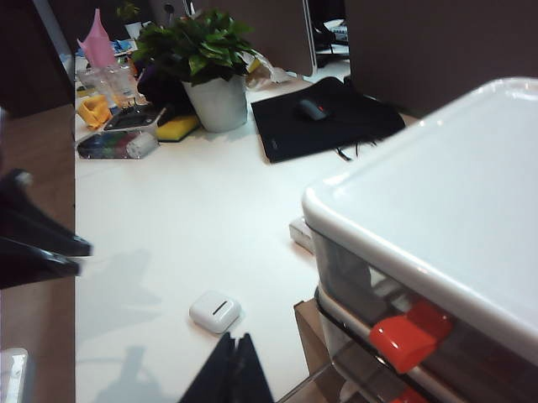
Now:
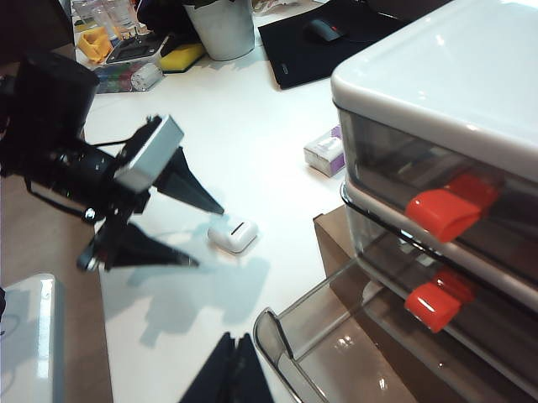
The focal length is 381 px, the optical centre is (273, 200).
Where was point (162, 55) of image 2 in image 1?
[159, 125]
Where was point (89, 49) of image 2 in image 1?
[88, 116]
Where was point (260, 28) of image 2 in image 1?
[252, 104]
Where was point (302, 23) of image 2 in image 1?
[291, 102]
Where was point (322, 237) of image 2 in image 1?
[302, 324]
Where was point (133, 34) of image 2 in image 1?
[132, 104]
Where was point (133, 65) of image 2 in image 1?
[129, 134]
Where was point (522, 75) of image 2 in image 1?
[468, 217]
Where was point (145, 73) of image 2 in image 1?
[141, 142]
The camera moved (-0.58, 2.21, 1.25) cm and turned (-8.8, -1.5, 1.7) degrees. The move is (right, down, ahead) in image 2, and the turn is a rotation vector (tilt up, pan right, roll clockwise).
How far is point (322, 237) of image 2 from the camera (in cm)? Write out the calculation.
Same point in image 1: (302, 324)
Lens distortion: small
Corrected for the turn = (302, 324) rotated by (8.8, 1.5, -1.7) degrees = (314, 261)
Disparity in y = 261 - 237 = 24 px
Pixels from centre = 261 - 200 = 61 px
Depth = (focal length * move down - pixels from centre * move ahead) / disparity = (381 * 2.21 - 61 * 1.25) / 24 = (842.01 - 76.25) / 24 = 765.76 / 24 = 31.9 cm
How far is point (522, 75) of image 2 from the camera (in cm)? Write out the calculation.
Same point in image 1: (468, 217)
Lens distortion: small
Corrected for the turn = (468, 217) rotated by (8.8, 1.5, -1.7) degrees = (482, 152)
Disparity in y = 152 - 75 = 77 px
Pixels from centre = 152 - 200 = -48 px
Depth = (focal length * move down - pixels from centre * move ahead) / disparity = (381 * 2.21 - (-48) * 1.25) / 77 = (842.01 - (-60)) / 77 = 902.01 / 77 = 11.7 cm
